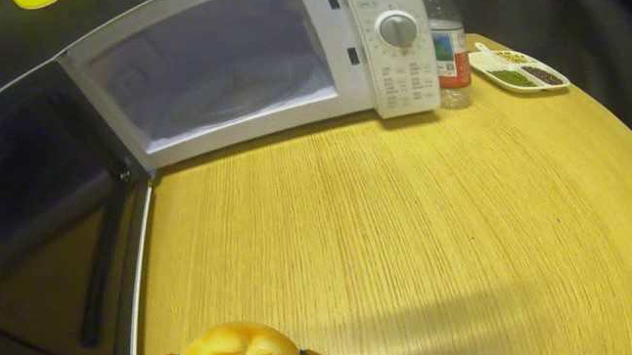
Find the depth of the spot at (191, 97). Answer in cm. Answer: Roughly 34.5 cm
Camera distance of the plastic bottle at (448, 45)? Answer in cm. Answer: Roughly 30.3 cm
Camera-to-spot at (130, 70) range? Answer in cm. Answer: Roughly 29.8 cm
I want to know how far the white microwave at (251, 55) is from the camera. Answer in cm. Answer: Roughly 32.8 cm
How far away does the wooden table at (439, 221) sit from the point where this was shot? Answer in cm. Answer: Roughly 24.9 cm
